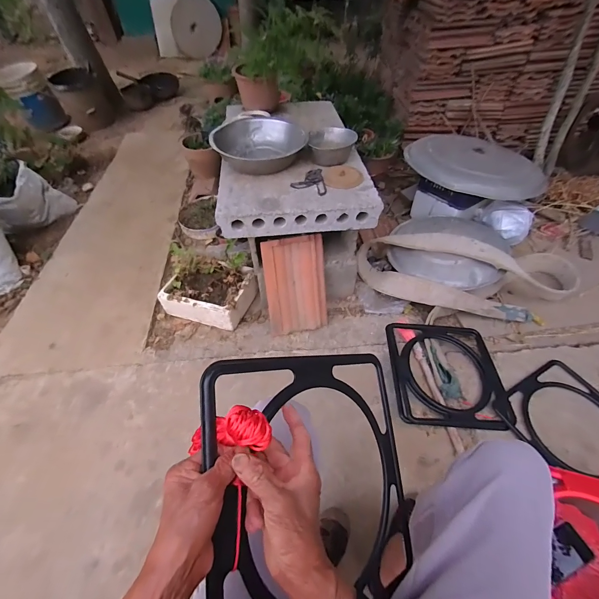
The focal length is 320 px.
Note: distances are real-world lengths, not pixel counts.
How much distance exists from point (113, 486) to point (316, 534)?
2.526 ft

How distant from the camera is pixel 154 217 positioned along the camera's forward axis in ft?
5.346

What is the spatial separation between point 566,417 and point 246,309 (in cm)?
106.1

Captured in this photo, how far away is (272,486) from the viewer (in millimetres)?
297

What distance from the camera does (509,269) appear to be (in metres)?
1.206

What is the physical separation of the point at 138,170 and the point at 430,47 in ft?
5.891

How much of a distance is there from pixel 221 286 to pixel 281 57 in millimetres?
990

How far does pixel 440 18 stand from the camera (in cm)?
162.3

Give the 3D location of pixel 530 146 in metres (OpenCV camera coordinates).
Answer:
(1.425, -0.944, 1.959)

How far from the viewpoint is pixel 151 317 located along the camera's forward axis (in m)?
1.214

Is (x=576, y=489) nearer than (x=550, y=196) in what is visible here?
Yes

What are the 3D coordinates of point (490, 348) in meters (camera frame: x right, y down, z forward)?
(0.666, 0.169, 1.107)

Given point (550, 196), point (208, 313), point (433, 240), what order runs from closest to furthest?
1. point (208, 313)
2. point (433, 240)
3. point (550, 196)

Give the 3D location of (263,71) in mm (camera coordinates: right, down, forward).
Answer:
(-142, -905, 1261)

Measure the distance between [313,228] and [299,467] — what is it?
29.84 inches

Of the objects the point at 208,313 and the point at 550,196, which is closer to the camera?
the point at 208,313

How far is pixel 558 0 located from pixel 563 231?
1.171m

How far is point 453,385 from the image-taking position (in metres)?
0.948

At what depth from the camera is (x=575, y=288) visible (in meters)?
1.245

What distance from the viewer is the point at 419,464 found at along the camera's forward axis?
86.0cm

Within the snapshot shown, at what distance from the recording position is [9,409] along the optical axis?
0.977m

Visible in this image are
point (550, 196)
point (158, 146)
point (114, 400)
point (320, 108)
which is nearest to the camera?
point (114, 400)

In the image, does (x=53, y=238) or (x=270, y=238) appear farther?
(x=53, y=238)
